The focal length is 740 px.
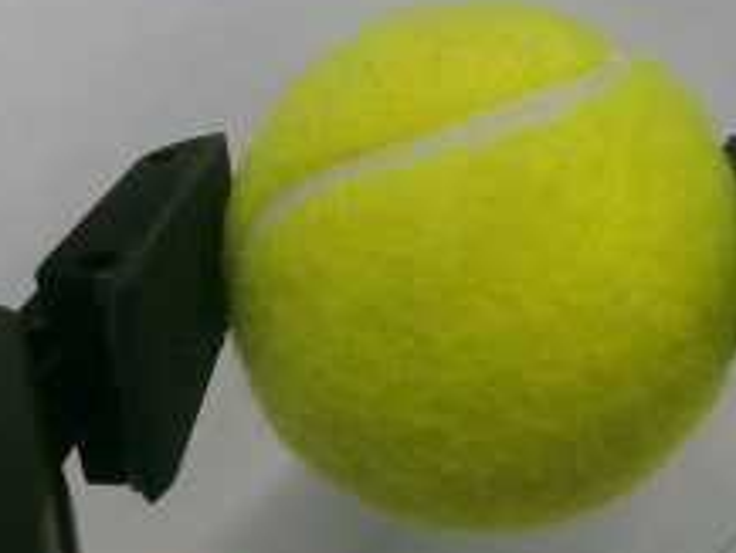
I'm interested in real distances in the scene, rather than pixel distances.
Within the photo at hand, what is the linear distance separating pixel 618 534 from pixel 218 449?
9.7 cm

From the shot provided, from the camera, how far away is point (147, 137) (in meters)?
0.212

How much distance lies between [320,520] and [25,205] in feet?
0.381

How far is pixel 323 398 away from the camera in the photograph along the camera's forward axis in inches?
3.28

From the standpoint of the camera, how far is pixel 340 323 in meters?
0.080

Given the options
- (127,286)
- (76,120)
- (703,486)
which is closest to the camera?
(127,286)

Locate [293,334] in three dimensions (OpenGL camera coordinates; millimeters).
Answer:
(-8, -6, -84)

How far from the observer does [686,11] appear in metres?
0.223

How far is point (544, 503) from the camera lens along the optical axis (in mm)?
85

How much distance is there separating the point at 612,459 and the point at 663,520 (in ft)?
0.346

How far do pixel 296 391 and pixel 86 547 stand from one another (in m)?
0.116

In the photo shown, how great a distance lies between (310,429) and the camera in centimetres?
8.7

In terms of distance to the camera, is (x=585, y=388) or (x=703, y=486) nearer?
(x=585, y=388)

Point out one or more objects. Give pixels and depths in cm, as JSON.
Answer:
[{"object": "tennis ball", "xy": [490, 259], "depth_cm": 7.5}]

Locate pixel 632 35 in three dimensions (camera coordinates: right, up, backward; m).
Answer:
(0.082, 0.075, -0.220)

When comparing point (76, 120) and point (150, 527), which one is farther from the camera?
point (76, 120)

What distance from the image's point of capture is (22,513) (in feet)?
0.190

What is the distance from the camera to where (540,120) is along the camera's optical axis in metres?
0.076
